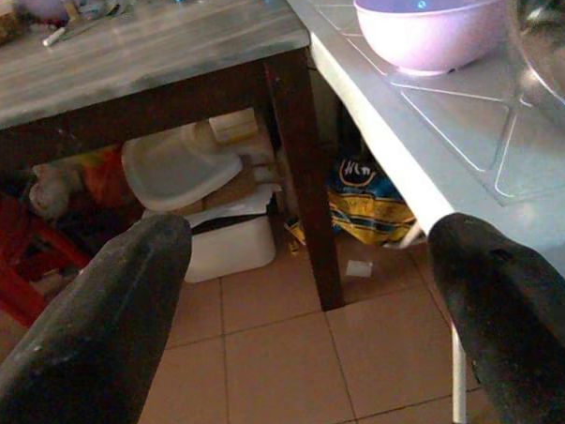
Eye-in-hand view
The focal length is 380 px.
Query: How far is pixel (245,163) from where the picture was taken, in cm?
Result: 105.4 centimeters
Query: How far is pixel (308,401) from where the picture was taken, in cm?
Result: 82.1 centimeters
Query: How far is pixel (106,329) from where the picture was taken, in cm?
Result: 6.0 centimeters
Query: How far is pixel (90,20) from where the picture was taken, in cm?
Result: 80.5 centimeters
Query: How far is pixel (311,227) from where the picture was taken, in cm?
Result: 76.3 centimeters
